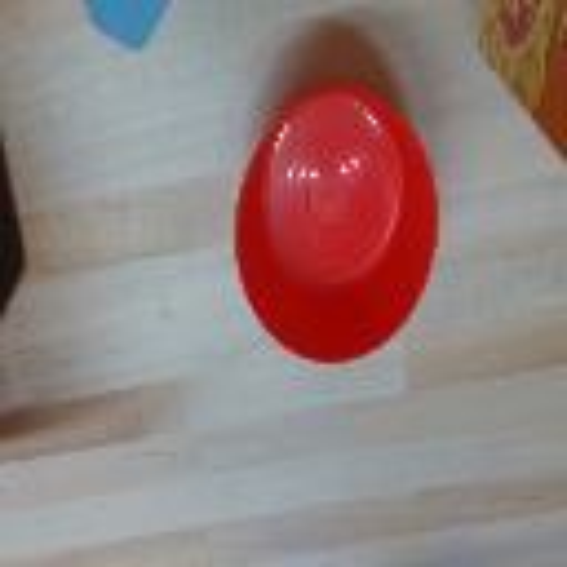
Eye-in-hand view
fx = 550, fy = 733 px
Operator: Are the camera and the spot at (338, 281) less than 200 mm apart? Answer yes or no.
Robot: no
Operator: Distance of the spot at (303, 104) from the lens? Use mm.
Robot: 299 mm
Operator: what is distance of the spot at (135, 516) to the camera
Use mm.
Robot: 437 mm
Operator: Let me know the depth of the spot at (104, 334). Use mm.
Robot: 375 mm
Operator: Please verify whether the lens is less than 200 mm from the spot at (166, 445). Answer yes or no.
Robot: no
